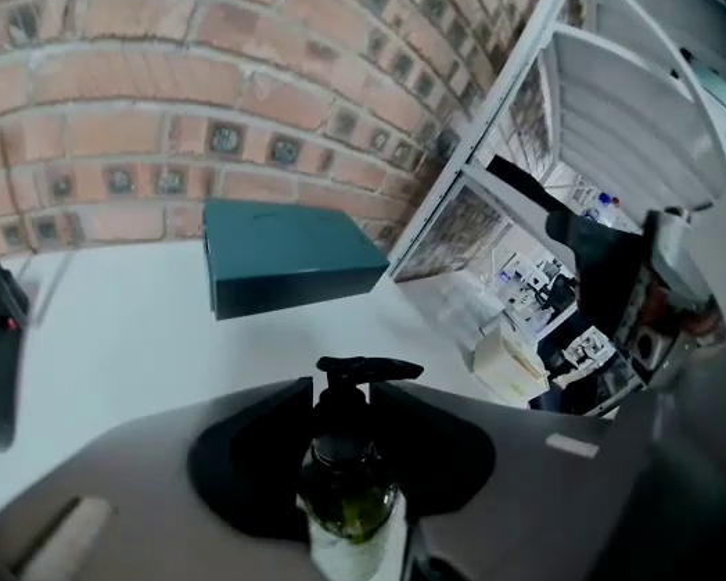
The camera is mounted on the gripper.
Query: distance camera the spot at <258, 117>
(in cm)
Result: 18.1
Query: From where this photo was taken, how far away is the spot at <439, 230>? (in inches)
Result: 27.0
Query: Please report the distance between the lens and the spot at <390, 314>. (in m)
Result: 0.343
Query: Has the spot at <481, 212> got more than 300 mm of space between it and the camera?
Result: yes
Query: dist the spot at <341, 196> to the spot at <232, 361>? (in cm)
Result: 31.0
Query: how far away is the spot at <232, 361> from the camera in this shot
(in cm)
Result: 17.8
